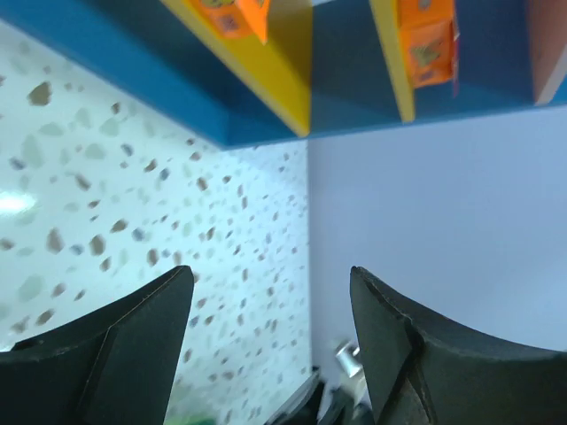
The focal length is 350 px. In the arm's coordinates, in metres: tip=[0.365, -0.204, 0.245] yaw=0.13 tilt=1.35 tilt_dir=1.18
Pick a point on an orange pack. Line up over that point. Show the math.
Orange pack: at (236, 18)
Spot straight below the gripper: left of the picture
Error right in the picture ~ 0.056 m
Error up in the picture ~ 0.184 m
Picture right, in the arm's axes = (cos(yaw), sin(yaw)) = (cos(0.13), sin(0.13)) = (0.992, 0.130)
Picture up, in the arm's axes = (-sin(yaw), cos(yaw)) = (-0.130, 0.992)
Move = error right * picture right + error up * picture up = 0.056 * (0.992, 0.130) + 0.184 * (-0.130, 0.992) = (0.032, 0.190) m
Goal = tip + move = (0.365, -0.204) + (0.032, 0.190) = (0.397, -0.014) m
Length of the move = sqrt(0.032**2 + 0.190**2) = 0.193 m
Lined up before the move (within 0.02 m)? 0.193 >= 0.02, so no
